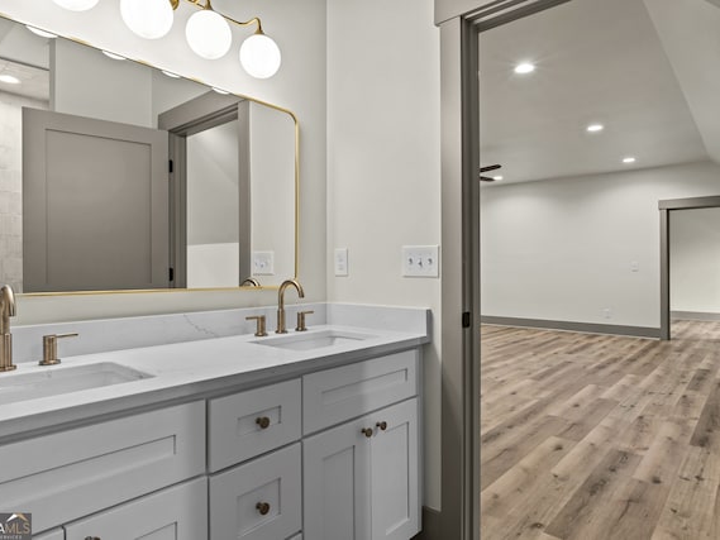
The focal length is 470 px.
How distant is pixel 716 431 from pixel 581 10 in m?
2.73

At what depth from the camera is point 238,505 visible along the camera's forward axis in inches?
44.3

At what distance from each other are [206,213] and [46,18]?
2.43 feet

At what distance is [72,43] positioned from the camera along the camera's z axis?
4.58 ft

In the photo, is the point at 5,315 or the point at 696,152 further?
the point at 696,152

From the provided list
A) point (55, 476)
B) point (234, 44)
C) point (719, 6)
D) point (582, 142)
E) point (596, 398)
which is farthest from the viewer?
point (582, 142)

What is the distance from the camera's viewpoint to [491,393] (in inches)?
153

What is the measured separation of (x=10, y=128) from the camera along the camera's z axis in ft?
4.20

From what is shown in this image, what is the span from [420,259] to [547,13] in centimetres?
181

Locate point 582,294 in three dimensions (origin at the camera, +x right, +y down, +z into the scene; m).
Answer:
(3.53, 0.38, 7.42)

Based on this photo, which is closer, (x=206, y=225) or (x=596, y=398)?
(x=206, y=225)

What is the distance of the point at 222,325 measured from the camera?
68.4 inches

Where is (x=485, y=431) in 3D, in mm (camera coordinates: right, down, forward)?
(807, 1044, 3008)

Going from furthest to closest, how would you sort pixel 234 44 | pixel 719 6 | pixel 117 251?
pixel 719 6 → pixel 234 44 → pixel 117 251

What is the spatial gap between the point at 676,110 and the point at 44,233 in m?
5.13

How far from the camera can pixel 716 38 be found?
2582mm

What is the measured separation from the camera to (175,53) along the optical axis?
1634 millimetres

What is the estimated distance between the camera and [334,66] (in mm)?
2126

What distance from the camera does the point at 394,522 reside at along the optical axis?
1.59 metres

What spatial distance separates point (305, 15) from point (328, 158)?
0.63m

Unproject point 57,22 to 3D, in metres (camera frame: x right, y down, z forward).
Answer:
(-0.89, -0.73, 1.36)

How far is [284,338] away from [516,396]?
270 centimetres
